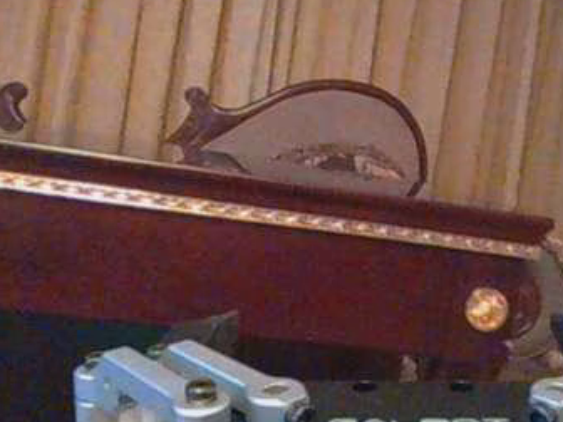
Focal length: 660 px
Between pixel <124, 226> and pixel <91, 9>, what's closest to the camera? Format: JSON
Answer: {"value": "pixel <124, 226>"}
What's the distance from my viewpoint to pixel <523, 52>, in m? Roughly is fine. Format: JSON
Answer: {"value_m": 2.7}
Out of pixel <423, 128> and pixel <392, 126>, which one is the farther away? Format: JSON
Answer: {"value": "pixel <423, 128>"}
